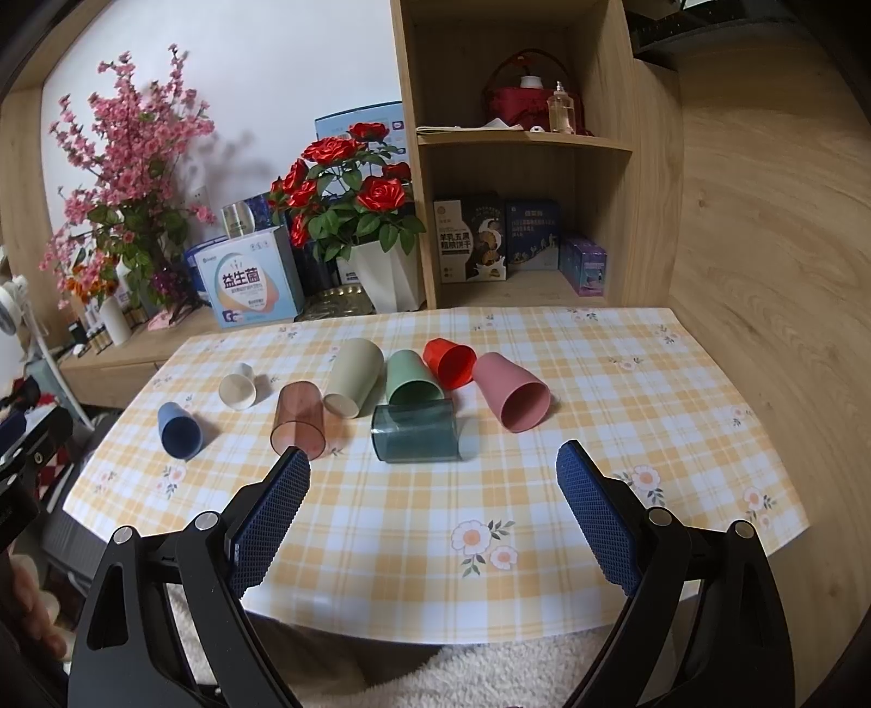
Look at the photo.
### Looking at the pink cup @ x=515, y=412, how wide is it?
6.4 cm

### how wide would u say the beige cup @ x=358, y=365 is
About 6.3 cm across.

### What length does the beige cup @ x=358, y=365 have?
It's 11.9 cm long.

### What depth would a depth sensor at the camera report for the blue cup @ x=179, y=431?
The depth is 41.7 cm.

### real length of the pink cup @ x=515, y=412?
It comes to about 11.7 cm.

